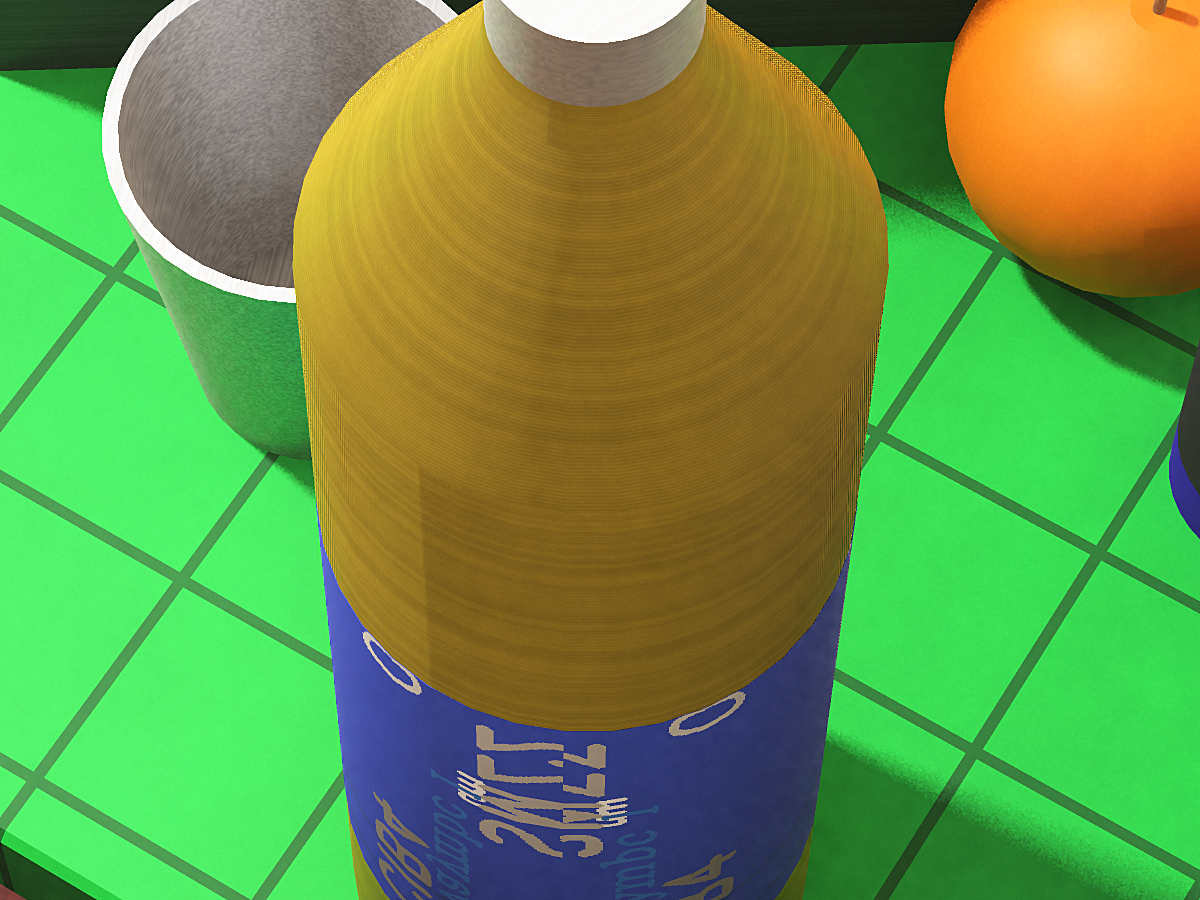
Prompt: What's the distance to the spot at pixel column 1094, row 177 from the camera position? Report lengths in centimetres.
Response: Roughly 87.4 centimeters from the viewpoint.

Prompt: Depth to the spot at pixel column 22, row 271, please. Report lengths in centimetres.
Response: I'd say 92.8 centimeters.

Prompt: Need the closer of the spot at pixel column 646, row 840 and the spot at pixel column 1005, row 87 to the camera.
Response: The spot at pixel column 646, row 840 is closer to the camera.

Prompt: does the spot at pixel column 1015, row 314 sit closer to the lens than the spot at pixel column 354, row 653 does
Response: No

